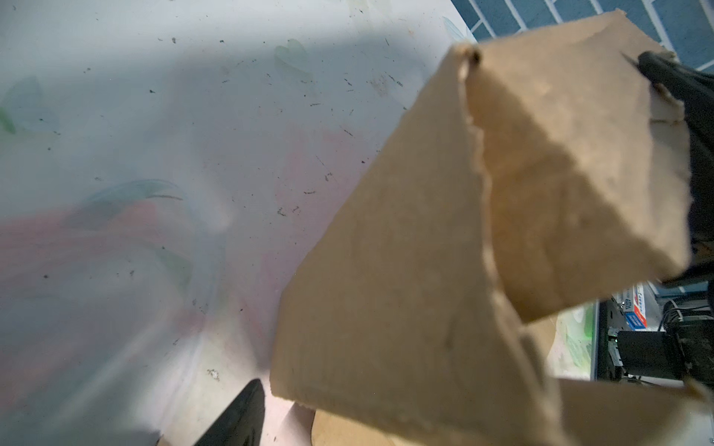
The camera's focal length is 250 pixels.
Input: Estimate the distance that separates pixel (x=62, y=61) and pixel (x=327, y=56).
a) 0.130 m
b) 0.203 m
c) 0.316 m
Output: b
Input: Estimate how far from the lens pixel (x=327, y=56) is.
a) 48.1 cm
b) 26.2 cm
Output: b
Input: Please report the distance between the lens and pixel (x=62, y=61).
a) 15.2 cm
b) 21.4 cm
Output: a
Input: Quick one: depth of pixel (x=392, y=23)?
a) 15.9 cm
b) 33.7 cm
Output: b
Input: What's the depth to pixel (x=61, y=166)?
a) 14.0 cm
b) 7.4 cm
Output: a
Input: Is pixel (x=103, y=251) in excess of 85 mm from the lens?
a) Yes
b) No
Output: a
